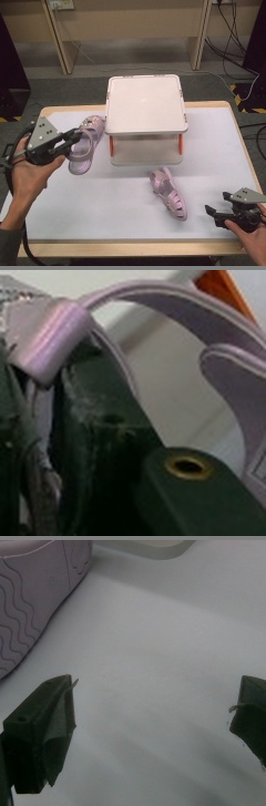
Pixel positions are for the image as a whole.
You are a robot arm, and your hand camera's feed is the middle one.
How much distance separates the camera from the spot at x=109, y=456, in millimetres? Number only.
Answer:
79
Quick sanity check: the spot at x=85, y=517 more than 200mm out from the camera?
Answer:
no
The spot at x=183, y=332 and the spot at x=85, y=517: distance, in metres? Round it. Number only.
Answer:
0.41
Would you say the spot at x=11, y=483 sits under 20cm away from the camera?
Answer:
yes
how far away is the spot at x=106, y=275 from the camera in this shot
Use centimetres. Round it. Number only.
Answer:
26
